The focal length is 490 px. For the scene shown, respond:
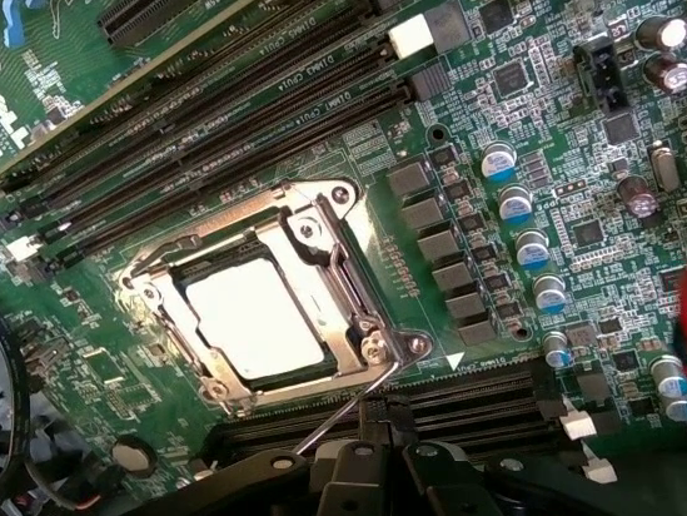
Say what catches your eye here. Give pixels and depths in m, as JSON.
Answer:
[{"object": "cpu", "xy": [254, 322], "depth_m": 0.167}, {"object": "lever", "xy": [349, 408], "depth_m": 0.181}]

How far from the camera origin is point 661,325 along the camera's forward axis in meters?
0.137

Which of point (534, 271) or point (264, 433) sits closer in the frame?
point (534, 271)

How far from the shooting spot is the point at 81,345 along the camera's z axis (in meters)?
0.212

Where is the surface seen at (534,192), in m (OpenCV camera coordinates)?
(0.051, -0.017, 0.130)

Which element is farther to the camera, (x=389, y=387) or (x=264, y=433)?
(x=264, y=433)

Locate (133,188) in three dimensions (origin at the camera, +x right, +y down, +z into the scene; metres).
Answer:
(-0.069, -0.023, 0.162)

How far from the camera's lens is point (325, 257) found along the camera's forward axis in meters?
0.151

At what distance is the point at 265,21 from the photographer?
0.408ft

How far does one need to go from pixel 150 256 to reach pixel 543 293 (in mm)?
131

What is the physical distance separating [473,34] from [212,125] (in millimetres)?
76

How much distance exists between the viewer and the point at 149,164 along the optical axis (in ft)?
0.514

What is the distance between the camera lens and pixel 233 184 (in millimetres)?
153

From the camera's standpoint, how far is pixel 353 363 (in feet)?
0.538

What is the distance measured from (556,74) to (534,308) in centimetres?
6.6

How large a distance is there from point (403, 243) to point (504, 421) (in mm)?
71

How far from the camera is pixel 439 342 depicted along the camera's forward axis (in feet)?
0.525
